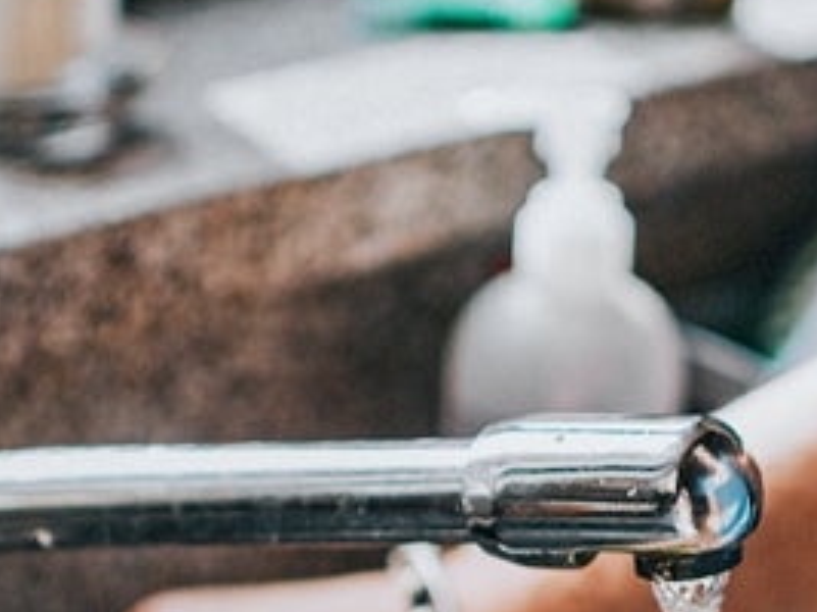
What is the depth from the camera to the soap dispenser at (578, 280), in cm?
126.4
